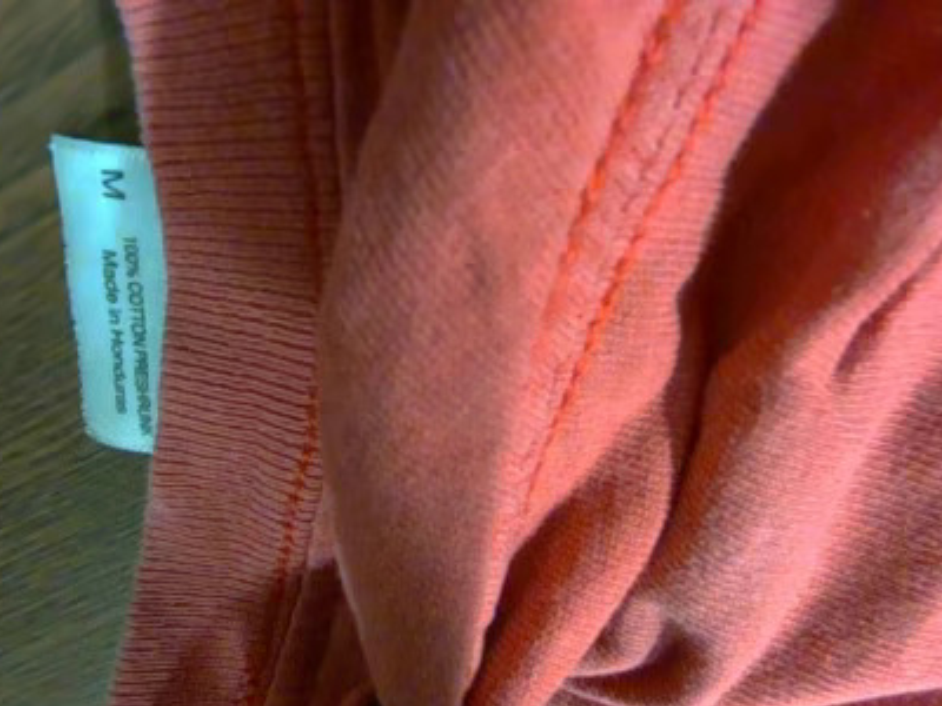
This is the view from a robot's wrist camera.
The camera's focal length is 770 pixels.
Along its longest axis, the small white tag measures 0.034 m.
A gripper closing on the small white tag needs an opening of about 0.010 m.
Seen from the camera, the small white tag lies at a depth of 0.077 m.
